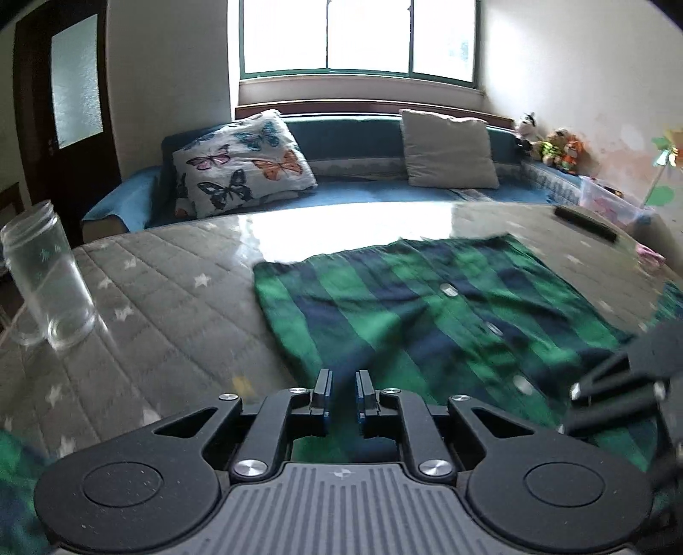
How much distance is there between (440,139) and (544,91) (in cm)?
101.5

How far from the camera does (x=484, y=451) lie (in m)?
0.065

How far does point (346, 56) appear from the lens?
6.535 feet

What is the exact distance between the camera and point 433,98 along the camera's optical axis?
2186mm

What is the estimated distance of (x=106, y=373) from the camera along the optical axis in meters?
0.221

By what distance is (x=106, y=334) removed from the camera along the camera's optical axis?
0.259m

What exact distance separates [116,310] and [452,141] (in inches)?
72.52

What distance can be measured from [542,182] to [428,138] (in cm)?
80.9

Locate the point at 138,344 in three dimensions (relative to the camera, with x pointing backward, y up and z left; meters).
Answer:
(-0.252, -0.041, 0.193)

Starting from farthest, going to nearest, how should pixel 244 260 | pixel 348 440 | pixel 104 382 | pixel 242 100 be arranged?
pixel 242 100
pixel 244 260
pixel 104 382
pixel 348 440

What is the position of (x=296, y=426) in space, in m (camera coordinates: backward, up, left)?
(-0.099, -0.042, 0.016)

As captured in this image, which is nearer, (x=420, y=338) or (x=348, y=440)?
(x=348, y=440)

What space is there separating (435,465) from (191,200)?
4.877 feet

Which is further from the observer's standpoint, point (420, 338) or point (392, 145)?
point (392, 145)

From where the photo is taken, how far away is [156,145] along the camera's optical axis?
1493 mm

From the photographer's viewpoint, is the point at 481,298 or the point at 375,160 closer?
the point at 481,298

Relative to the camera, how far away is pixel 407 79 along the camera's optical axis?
81.54 inches

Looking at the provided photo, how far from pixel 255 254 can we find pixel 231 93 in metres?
1.679

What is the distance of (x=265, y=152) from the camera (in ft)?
4.505

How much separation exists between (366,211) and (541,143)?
196.7cm

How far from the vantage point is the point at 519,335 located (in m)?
0.264

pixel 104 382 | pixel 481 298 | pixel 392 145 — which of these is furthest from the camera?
pixel 392 145

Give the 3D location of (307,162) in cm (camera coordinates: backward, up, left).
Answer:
(-163.7, 76.5, 20.7)
